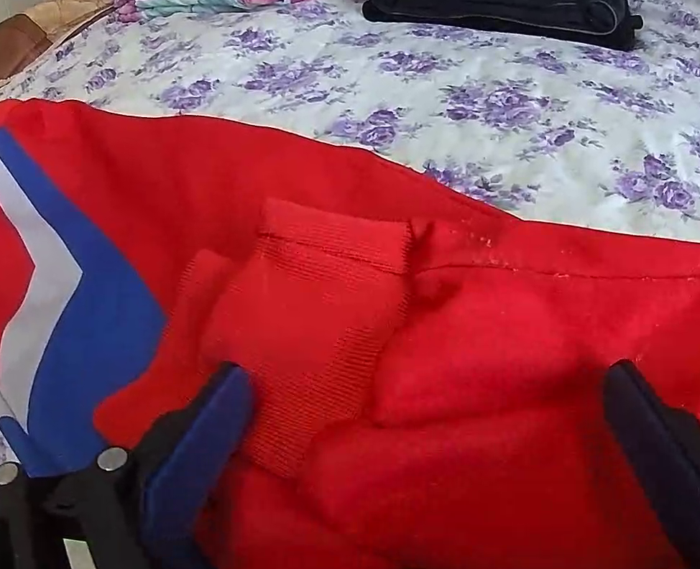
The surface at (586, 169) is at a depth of 20 centimetres.
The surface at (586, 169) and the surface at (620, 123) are 6 centimetres apart.
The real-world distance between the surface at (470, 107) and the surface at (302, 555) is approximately 25 centimetres.
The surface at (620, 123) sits 22 centimetres from the camera.
